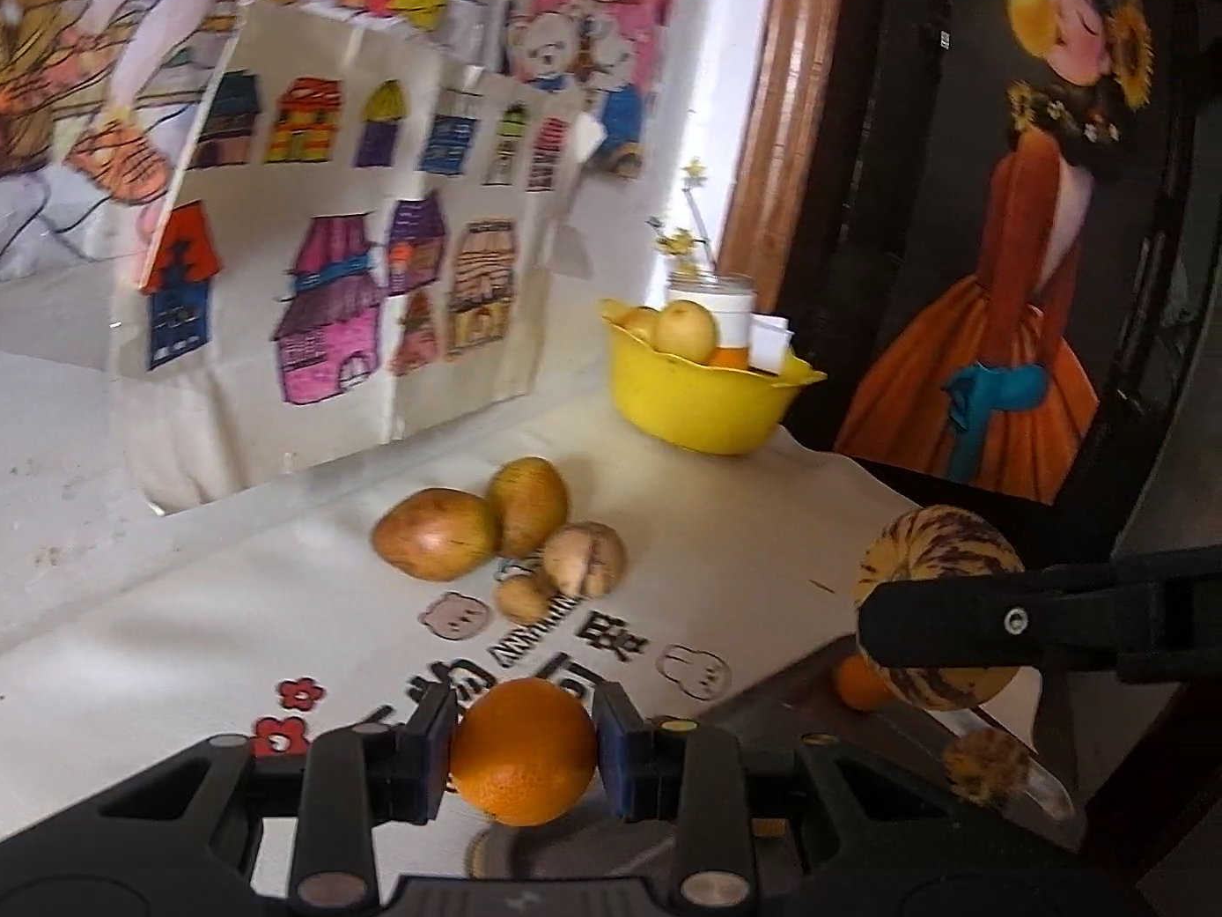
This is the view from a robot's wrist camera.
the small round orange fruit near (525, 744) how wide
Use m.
0.031 metres
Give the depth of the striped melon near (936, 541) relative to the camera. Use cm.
13.4 centimetres
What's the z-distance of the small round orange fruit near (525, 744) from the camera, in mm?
132 millimetres
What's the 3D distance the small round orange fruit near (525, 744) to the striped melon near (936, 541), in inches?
4.2 inches
